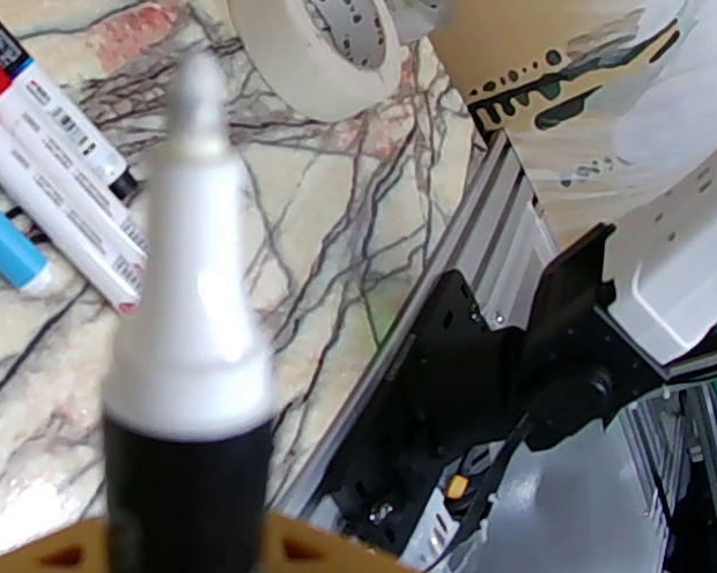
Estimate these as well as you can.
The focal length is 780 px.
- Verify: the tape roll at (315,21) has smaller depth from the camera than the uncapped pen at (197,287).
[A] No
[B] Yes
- A
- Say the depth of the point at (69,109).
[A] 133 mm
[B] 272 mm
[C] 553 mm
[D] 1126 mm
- B
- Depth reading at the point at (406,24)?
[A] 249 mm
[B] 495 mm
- B
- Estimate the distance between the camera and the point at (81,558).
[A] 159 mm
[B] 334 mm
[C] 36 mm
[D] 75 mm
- D
